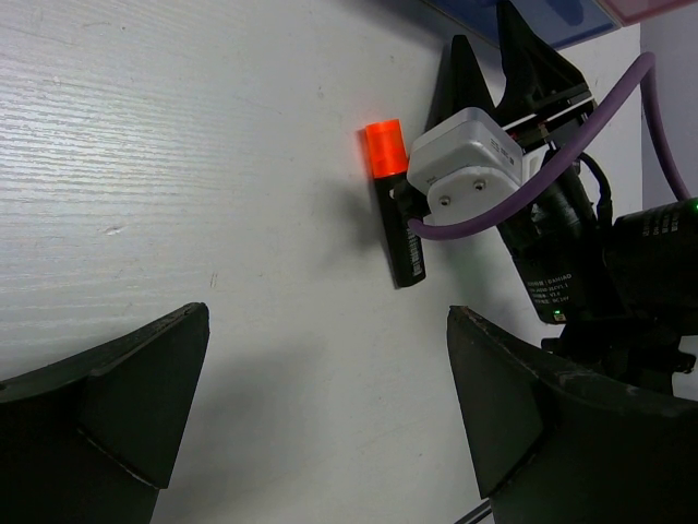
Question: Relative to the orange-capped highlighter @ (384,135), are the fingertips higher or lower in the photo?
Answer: lower

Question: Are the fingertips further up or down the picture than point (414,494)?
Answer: up

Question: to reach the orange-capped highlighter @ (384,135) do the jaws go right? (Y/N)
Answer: Y

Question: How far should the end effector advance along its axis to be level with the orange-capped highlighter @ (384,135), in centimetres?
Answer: 14.4

